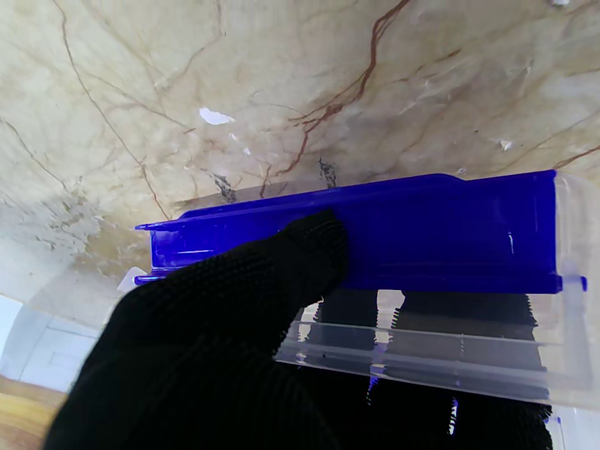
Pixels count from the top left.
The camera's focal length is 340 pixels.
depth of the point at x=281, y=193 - 0.150 meters
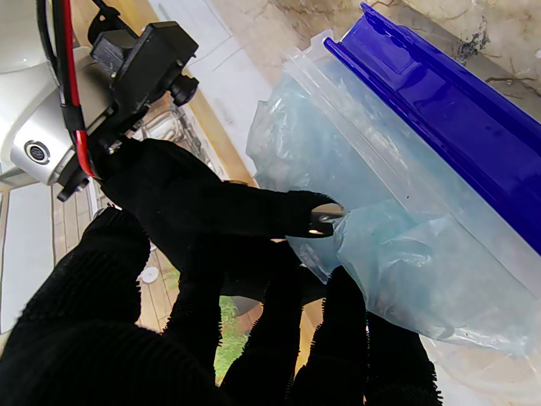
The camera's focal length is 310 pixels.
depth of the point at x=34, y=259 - 0.573 meters
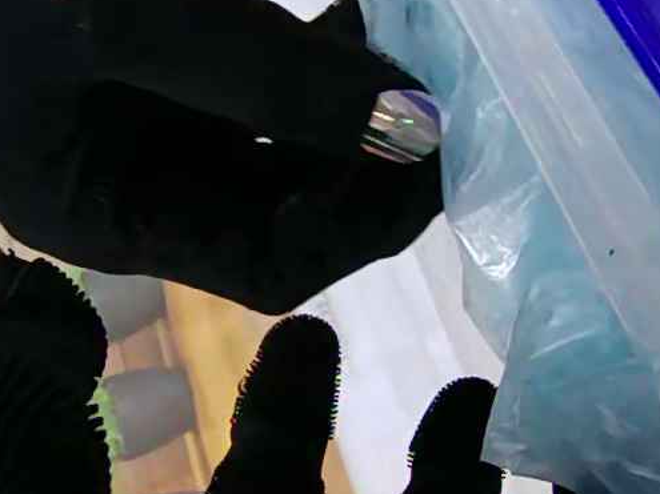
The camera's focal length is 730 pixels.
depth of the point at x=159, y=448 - 0.465 meters
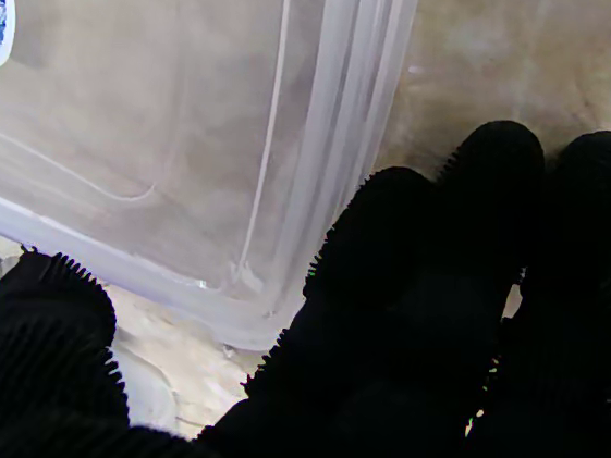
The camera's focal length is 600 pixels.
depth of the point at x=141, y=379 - 0.226 meters
